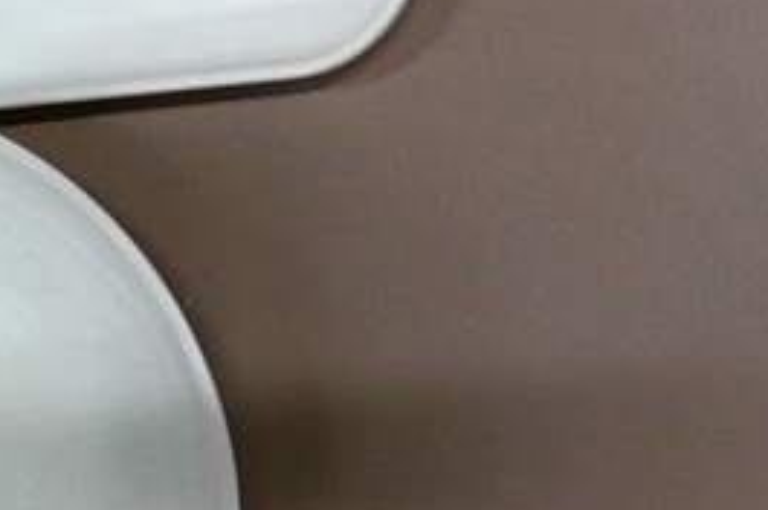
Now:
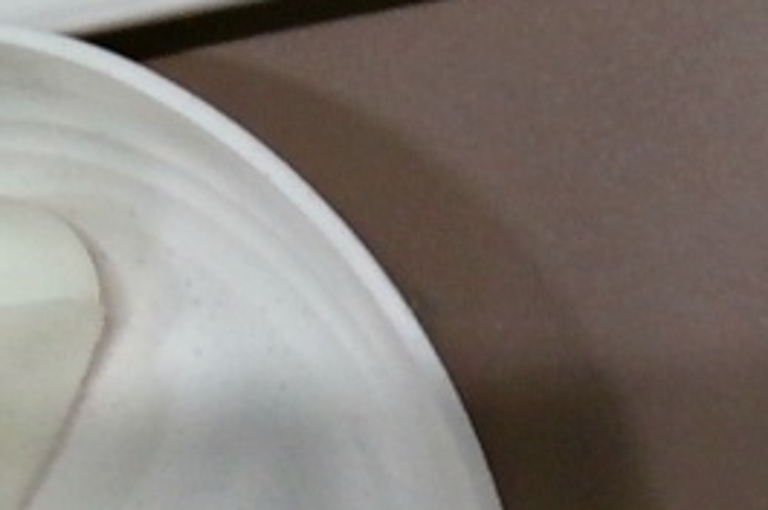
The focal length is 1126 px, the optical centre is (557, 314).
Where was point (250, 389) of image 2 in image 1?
[78, 350]
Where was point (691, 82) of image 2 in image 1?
[365, 170]
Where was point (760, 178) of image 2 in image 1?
[404, 232]
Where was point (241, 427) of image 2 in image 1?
[71, 374]
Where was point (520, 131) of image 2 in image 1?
[259, 193]
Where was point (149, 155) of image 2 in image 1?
[15, 193]
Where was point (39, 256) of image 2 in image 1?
out of view
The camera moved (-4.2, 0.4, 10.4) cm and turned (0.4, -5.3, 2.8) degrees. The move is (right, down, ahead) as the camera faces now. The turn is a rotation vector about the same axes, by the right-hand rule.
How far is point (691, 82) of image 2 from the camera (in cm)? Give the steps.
Same point in image 1: (365, 170)
Lens distortion: small
Corrected for the turn = (365, 170) rotated by (-0.4, 5.3, -2.8) degrees = (464, 187)
Disparity in x = 464 − 691 = -227 px
Pixels from centre = 464 − 557 = -93 px
Depth = (focal length × move right − pixels from centre × move ahead) / disparity = (1126 × (-4.2) − (-93) × 10.4) / (-227) = (-4729.2 − (-967.2)) / (-227) = -3762 / (-227) = 16.6 cm
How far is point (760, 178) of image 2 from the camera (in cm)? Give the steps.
Same point in image 1: (404, 232)
Lens distortion: small
Corrected for the turn = (404, 232) rotated by (-0.4, 5.3, -2.8) degrees = (505, 246)
Disparity in x = 505 − 760 = -255 px
Pixels from centre = 505 − 557 = -52 px
Depth = (focal length × move right − pixels from centre × move ahead) / disparity = (1126 × (-4.2) − (-52) × 10.4) / (-255) = (-4729.2 − (-540.8)) / (-255) = -4188.4 / (-255) = 16.4 cm
